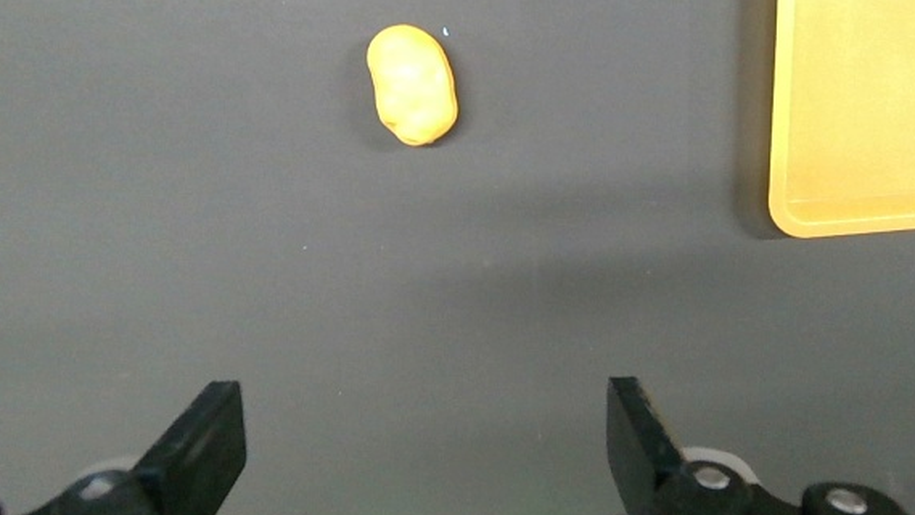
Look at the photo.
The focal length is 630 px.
Lateral offset, tool tip to the potato (meters)?
0.030 m to the left.

please estimate depth for the potato
Answer in meters.
~0.467 m.

How much up or down, in tool terms, separates the jaws' aim from the potato (meters)?
0.113 m up.

